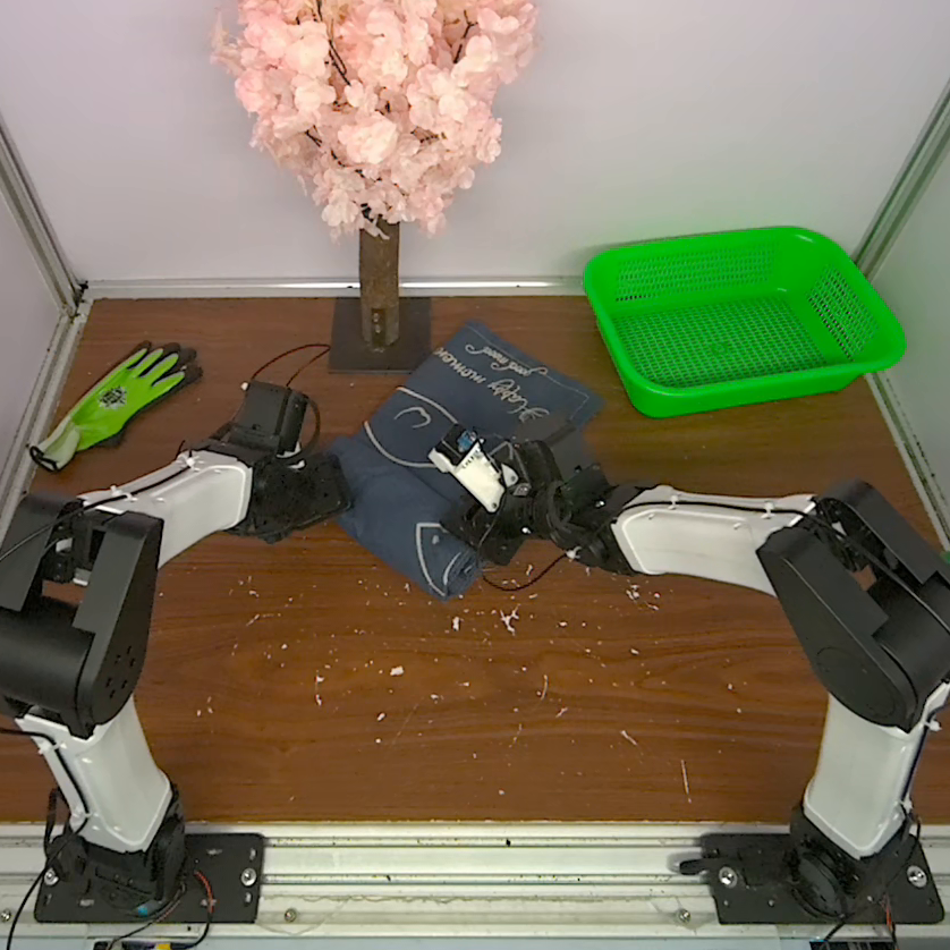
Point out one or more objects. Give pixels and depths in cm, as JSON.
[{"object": "green plastic basket", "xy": [746, 317], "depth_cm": 118.6}, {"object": "aluminium front rail", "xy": [369, 880], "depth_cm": 76.1}]
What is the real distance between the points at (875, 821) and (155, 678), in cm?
66.8
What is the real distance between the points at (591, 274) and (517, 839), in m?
0.691
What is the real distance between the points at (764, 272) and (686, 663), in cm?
60.7
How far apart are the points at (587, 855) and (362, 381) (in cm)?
61.0
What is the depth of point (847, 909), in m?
0.662
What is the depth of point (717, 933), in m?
0.728
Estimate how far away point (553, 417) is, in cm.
79.1
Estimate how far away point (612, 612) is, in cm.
91.1
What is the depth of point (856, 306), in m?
1.113
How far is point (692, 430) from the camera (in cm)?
106.4
